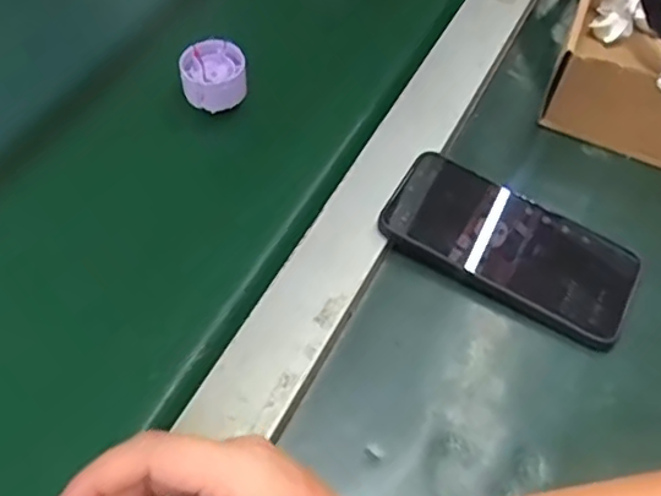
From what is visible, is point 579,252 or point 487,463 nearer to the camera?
point 487,463

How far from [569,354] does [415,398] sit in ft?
0.331

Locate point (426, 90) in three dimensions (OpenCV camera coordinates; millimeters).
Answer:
(75, -123, 543)

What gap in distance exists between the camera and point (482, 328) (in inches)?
17.13

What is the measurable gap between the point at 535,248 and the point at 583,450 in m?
0.128

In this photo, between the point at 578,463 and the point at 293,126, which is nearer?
the point at 578,463

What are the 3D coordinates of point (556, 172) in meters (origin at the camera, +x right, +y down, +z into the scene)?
(0.160, -0.054, 0.496)

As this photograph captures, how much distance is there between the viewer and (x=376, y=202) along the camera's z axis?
46.7cm

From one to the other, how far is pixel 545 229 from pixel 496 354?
0.311ft

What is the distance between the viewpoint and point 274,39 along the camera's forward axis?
0.615 metres

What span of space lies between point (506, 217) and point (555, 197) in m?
0.046

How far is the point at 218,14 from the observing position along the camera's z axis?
601 mm

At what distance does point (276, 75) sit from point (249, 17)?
0.054 m

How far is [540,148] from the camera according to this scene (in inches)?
19.99

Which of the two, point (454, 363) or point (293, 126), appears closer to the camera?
point (454, 363)

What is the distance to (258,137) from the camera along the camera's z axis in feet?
2.059

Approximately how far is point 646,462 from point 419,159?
0.234 meters

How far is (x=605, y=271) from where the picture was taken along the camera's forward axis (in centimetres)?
44.9

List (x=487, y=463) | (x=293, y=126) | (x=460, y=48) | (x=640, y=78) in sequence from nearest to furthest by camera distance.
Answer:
1. (x=487, y=463)
2. (x=640, y=78)
3. (x=460, y=48)
4. (x=293, y=126)

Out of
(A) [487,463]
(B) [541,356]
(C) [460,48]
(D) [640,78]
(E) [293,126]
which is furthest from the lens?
(E) [293,126]

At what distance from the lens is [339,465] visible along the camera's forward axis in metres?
0.383

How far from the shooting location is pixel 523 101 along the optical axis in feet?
1.746

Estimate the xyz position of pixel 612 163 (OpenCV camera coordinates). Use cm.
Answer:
(20.5, -6.1, 50.8)
